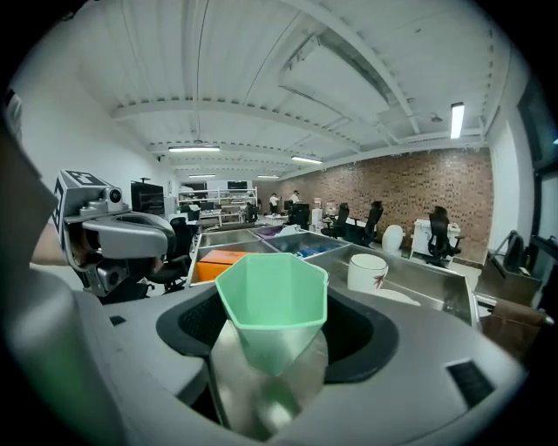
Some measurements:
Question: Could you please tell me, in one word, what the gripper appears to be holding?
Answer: Cup

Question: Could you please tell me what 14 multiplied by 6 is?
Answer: 14 multiplied by 6 is 84.

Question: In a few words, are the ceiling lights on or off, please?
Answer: Switched on

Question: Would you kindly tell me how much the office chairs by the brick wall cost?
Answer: I'm afraid the photo can't tell me what the chairs cost.

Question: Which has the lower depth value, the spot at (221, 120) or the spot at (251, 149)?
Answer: The spot at (221, 120).

